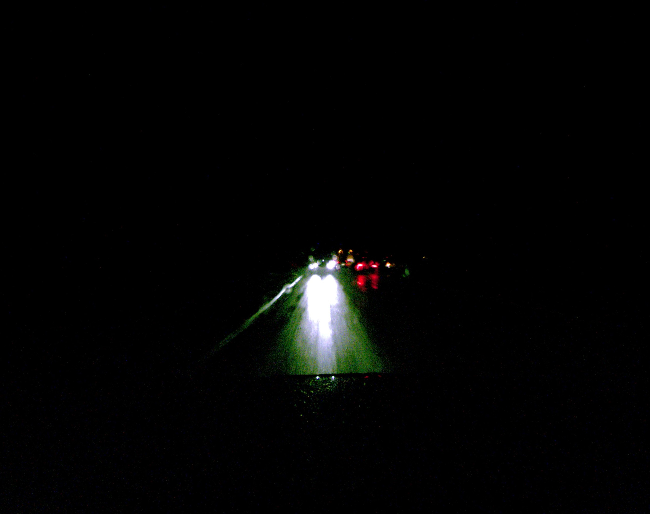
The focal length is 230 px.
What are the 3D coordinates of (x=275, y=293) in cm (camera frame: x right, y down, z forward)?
(-229, 150, 1022)

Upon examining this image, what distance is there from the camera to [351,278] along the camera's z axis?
18210 millimetres

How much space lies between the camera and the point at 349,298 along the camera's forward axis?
9260 mm

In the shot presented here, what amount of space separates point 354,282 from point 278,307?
8.25 metres

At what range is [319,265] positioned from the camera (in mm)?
23518

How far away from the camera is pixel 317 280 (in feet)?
55.2

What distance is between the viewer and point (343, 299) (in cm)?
908

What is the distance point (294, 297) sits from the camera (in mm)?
9827

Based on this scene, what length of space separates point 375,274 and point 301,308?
14808 millimetres

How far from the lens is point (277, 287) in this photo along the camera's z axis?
1200 cm

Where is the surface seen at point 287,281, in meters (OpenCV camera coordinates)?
(-2.50, 1.43, 14.54)

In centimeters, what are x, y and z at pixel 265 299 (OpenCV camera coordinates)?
(-230, 150, 865)

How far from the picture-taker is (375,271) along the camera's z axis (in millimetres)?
19290

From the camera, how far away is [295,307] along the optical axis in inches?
306
